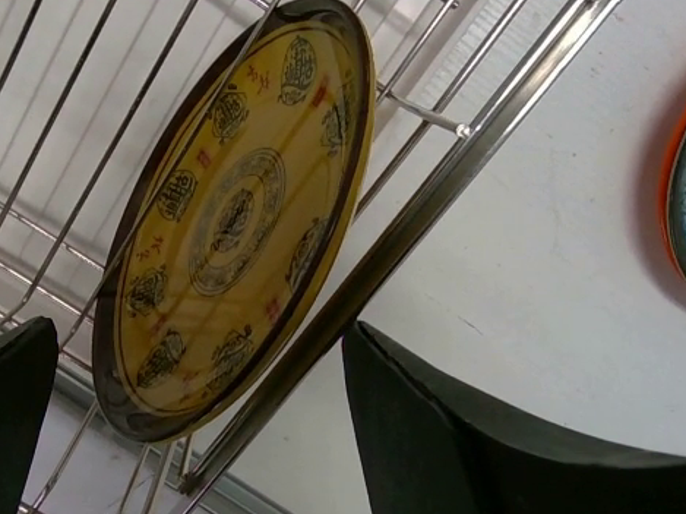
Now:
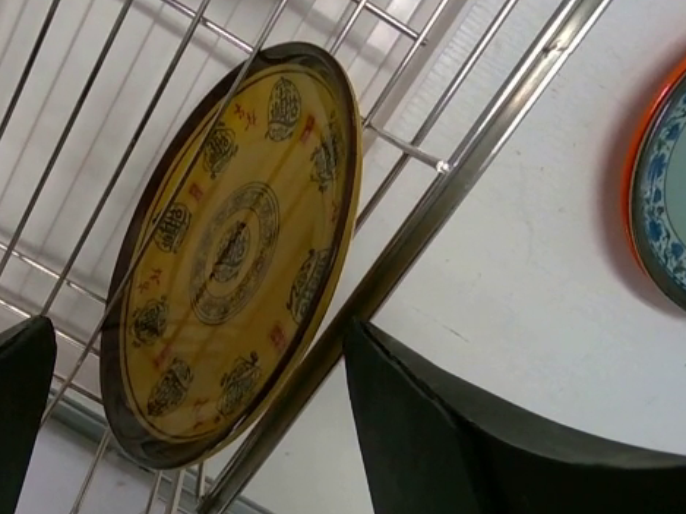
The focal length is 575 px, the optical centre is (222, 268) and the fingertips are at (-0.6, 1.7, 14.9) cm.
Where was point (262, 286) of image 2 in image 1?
[262, 257]
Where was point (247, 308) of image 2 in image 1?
[245, 279]
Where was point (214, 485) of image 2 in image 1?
[200, 461]
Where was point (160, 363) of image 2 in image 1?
[153, 335]
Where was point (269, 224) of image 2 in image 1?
[274, 192]
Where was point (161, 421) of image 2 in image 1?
[149, 393]
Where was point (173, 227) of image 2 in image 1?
[178, 195]
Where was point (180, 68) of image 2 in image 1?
[192, 25]
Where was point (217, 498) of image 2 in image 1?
[201, 477]
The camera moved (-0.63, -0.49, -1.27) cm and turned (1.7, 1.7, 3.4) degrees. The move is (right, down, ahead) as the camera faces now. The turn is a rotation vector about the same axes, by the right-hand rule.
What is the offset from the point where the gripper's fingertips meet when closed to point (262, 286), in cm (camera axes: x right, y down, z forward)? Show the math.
Same point in image 1: (262, 257)
Lens distortion: small
With the camera's turn undone = (262, 257) rotated by (-1.7, -1.7, -3.4) degrees = (245, 272)
Disparity in x = 245 − 262 = -17 px
Pixels from centre = 245 − 222 = 23 px
Depth = (focal length × move right − pixels from centre × move ahead) ÷ disparity = (575 × (-0.63) − 23 × (-1.27)) ÷ (-17) = (-362.25 − (-29.21)) ÷ (-17) = -333.04 ÷ (-17) = 19.6 cm
Right of the camera = (x − centre x) × depth ÷ focal length = (262 − 222) × 19.6 ÷ 575 = 1.4 cm
Down from the camera = (y − centre y) × depth ÷ focal length = (286 − 268) × 19.6 ÷ 575 = 0.6 cm
From the fingertips = (right, down, depth) − fingertips = (1.4, 0.6, 19.6) − (-0.6, 1.7, 14.9) = (2.0, -1.1, 4.7) cm
Between the fingers? no
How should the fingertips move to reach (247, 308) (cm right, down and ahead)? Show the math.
Same point in image 1: (245, 279)
Lens distortion: small
With the camera's turn undone = (245, 279) rotated by (-1.7, -1.7, -3.4) degrees = (229, 295)
Disparity in x = 229 − 247 = -18 px
Pixels from centre = 229 − 222 = 7 px
Depth = (focal length × move right − pixels from centre × move ahead) ÷ disparity = (575 × (-0.63) − 7 × (-1.27)) ÷ (-18) = (-362.25 − (-8.89)) ÷ (-18) = -353.36 ÷ (-18) = 19.6 cm
Right of the camera = (x − centre x) × depth ÷ focal length = (247 − 222) × 19.6 ÷ 575 = 0.9 cm
Down from the camera = (y − centre y) × depth ÷ focal length = (308 − 268) × 19.6 ÷ 575 = 1.4 cm
From the fingertips = (right, down, depth) − fingertips = (0.9, 1.4, 19.6) − (-0.6, 1.7, 14.9) = (1.5, -0.3, 4.7) cm
Between the fingers? no
